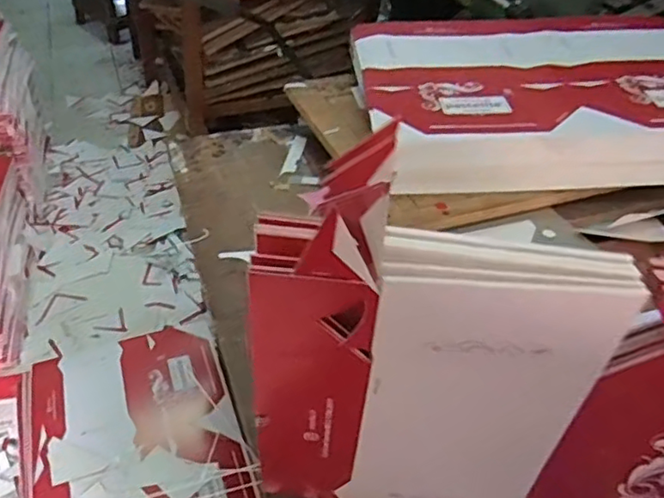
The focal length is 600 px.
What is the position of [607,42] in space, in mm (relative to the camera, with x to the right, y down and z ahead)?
(400, -305, 942)

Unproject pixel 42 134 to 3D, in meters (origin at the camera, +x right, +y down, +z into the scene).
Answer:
(-1.073, -0.424, 2.103)

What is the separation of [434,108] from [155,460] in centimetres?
79.2

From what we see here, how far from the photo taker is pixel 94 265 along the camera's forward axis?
1.75 m

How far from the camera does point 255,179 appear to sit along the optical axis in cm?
90.7

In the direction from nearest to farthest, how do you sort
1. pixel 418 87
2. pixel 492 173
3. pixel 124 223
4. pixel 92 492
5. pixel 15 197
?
pixel 492 173 → pixel 418 87 → pixel 92 492 → pixel 15 197 → pixel 124 223

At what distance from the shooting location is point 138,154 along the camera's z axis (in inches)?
88.24

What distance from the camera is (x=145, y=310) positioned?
163.4cm

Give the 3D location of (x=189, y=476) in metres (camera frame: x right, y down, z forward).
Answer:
(-0.266, 0.417, 1.072)

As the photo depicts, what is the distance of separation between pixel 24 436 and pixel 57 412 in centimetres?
7.4

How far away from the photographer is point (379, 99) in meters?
0.88

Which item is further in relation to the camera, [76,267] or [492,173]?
[76,267]

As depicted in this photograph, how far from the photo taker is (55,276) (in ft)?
5.59

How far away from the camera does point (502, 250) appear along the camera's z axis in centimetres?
31.7

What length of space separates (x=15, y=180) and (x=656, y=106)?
5.427 ft

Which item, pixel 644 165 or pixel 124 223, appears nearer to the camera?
pixel 644 165

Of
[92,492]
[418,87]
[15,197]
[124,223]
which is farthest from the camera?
[124,223]

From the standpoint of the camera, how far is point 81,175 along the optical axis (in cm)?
211.4

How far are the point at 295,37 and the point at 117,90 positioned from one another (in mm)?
1047

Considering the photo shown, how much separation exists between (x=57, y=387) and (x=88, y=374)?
0.07 meters

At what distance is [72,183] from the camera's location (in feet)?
6.82

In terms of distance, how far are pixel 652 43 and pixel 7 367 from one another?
1.50 meters

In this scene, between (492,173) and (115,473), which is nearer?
(492,173)
